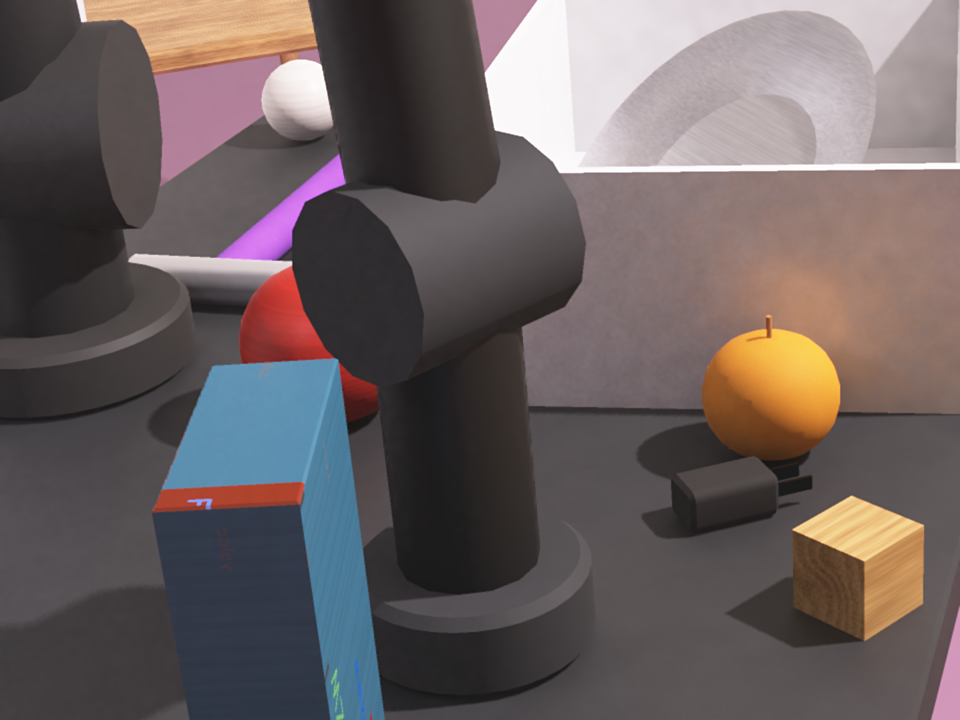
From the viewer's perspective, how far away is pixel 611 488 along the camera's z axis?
0.82m

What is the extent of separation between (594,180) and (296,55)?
77.79 inches

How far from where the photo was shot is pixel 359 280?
0.63m

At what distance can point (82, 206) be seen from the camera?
90.9cm

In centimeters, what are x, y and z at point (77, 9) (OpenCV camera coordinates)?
(-19.8, -17.3, 91.5)

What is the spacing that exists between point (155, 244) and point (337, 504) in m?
0.64

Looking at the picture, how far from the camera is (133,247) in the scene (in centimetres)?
115.8

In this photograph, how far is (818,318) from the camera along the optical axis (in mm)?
855

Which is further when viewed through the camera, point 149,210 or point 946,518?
point 149,210

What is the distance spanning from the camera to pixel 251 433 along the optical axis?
1.730 feet

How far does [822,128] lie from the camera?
0.95m

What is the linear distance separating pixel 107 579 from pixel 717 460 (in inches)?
10.81

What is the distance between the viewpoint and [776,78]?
99.8cm

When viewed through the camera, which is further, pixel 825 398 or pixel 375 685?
pixel 825 398

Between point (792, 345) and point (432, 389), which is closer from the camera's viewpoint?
point (432, 389)

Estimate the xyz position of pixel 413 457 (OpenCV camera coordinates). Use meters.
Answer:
(-0.024, 0.035, 0.669)

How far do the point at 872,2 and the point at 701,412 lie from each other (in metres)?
0.40
